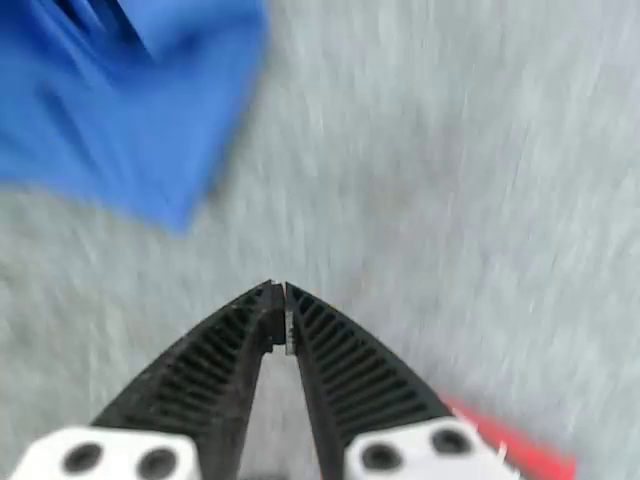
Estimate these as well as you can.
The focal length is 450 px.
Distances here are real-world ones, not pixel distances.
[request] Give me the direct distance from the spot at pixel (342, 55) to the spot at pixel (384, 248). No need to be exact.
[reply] Somewhere around 96 mm.
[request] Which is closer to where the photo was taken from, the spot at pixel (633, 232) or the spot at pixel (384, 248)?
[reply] The spot at pixel (384, 248) is closer to the camera.
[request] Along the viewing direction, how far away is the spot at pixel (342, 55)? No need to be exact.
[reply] I'd say 216 mm.
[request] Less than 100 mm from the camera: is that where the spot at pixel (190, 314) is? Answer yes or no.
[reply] no
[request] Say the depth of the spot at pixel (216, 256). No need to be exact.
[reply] Approximately 209 mm.
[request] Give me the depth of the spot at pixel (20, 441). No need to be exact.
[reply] I'd estimate 193 mm.
